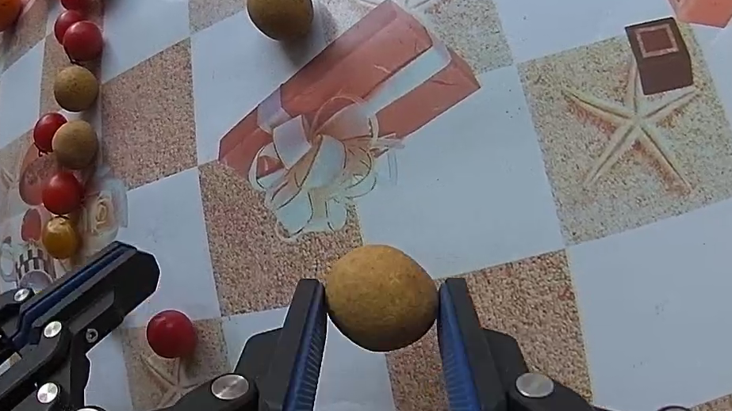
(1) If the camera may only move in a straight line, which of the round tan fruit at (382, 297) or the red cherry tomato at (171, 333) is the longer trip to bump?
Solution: the red cherry tomato
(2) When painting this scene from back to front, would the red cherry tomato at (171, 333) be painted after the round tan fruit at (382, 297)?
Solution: no
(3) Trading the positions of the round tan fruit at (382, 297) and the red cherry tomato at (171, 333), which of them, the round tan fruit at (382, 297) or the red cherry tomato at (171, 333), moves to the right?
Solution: the red cherry tomato
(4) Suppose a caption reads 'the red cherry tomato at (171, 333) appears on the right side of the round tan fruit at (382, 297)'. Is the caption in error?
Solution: yes
